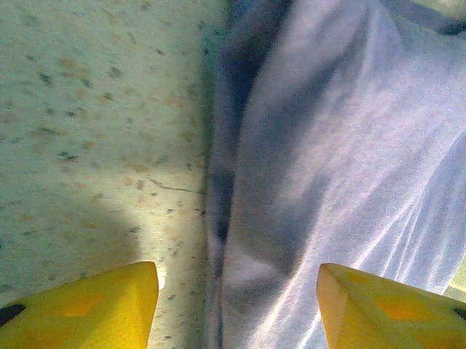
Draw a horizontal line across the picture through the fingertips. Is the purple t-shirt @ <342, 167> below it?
No.
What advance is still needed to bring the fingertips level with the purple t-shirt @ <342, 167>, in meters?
0.016 m.
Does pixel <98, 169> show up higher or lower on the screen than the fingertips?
Higher.
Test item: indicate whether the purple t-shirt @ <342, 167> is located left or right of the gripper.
Right.
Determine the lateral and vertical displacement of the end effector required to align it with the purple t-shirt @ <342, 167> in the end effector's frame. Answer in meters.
0.034 m right / 0.033 m up.
